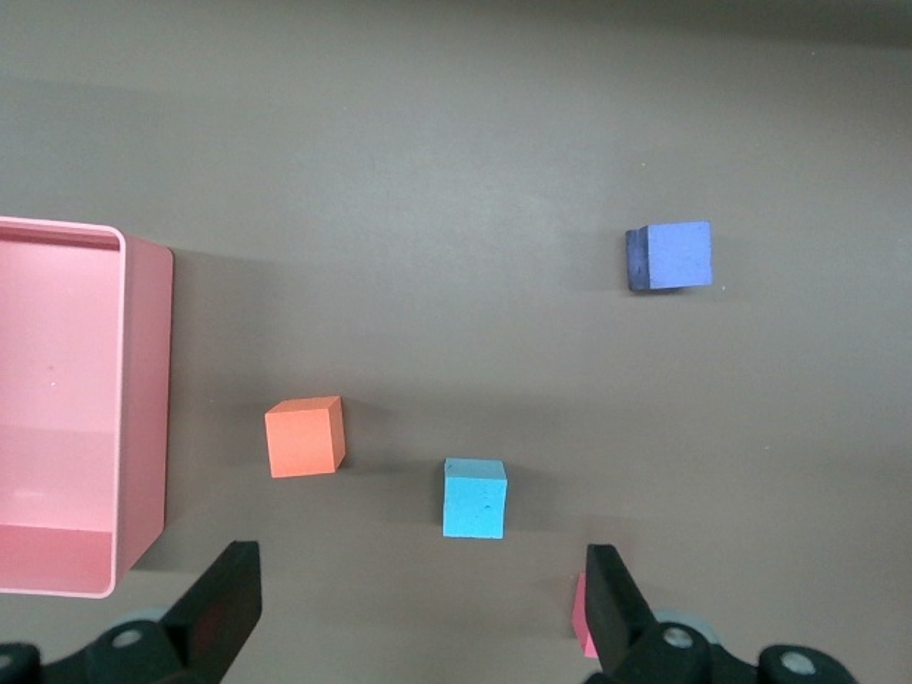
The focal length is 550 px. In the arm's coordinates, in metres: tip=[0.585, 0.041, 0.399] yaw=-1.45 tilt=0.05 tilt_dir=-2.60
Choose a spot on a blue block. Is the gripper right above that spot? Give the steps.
Blue block: at (473, 480)
Spot straight below the gripper: (443, 357)
Error right in the picture ≈ 0.027 m
Error up in the picture ≈ -0.109 m
Picture right, in the arm's axes = (cos(yaw), sin(yaw)) = (cos(-1.45), sin(-1.45)) = (0.121, -0.993)
Picture up, in the arm's axes = (-sin(yaw), cos(yaw)) = (0.993, 0.121)
Move = error right * picture right + error up * picture up = 0.027 * (0.121, -0.993) + (-0.109) * (0.993, 0.121) = (-0.105, -0.040) m
New position = tip + move = (0.585, 0.041) + (-0.105, -0.040) = (0.480, 0.001) m
Distance to move = sqrt((-0.105)^2 + (-0.040)^2) = 0.112 m
Lined up (within 0.02 m)? 0.112 >= 0.02, so no
